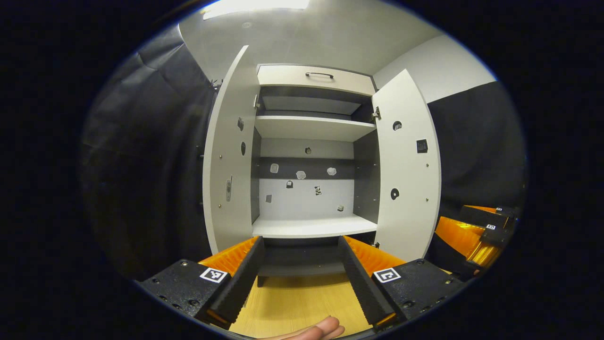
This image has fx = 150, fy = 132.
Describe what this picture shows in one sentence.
A fisheye view of a pale cabinet with both doors open and empty shelves inside, with black and orange gripper jaws at the bottom and part of a hand at the lower edge.

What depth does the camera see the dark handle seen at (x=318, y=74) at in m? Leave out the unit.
0.508

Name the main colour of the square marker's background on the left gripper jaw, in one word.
White

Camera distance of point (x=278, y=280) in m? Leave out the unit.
0.509

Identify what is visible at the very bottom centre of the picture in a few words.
Part of a person's hand

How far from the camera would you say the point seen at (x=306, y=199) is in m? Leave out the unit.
0.788

